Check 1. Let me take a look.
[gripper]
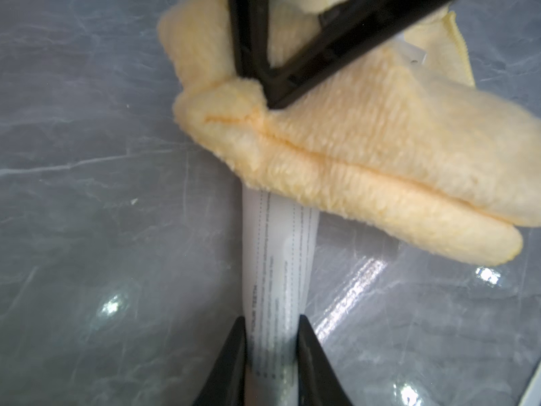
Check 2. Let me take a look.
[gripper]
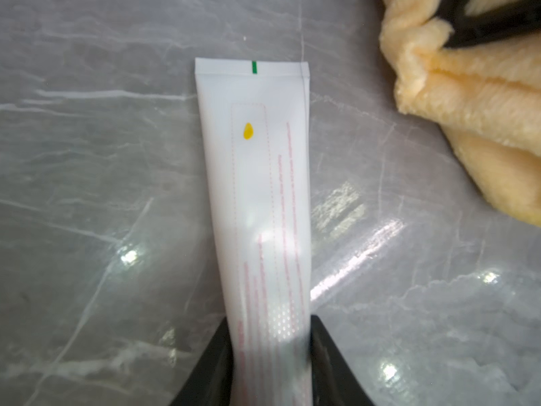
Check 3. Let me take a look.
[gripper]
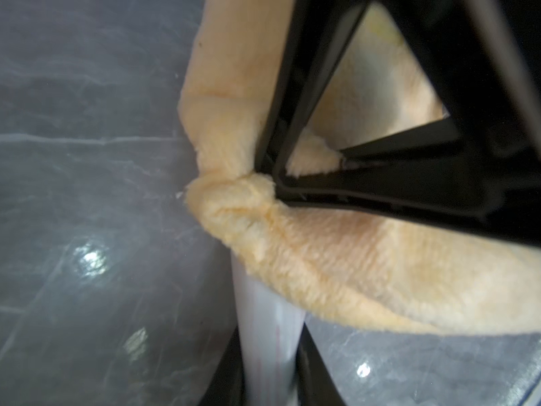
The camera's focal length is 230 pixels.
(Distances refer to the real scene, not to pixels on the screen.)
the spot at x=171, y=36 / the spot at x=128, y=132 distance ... 3.8 centimetres
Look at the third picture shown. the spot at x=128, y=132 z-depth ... 8.3 centimetres
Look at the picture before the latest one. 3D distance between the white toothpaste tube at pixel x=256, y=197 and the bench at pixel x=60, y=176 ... 8.0 centimetres
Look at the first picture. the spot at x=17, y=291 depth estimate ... 9.7 centimetres
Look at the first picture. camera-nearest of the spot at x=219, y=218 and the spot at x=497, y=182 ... The spot at x=497, y=182
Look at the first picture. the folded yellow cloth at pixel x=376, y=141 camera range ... 6.5 centimetres
